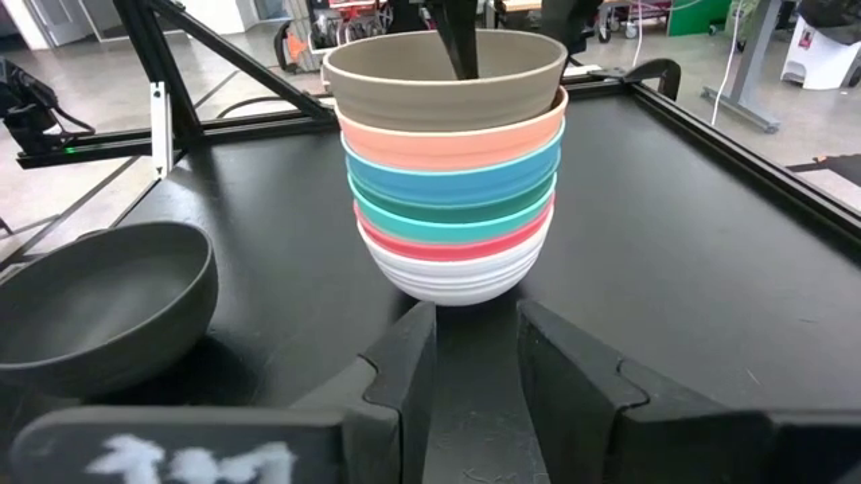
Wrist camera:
best vertical move in the frame to get away from the tan bowl at (398,92): down
Moving the black bowl at (109,304) over to the tan bowl at (398,92) requires a horizontal shift in the frame to the right.
Against the pale orange bowl at (459,149), in depth from the camera, the black bowl at (109,304) is farther.
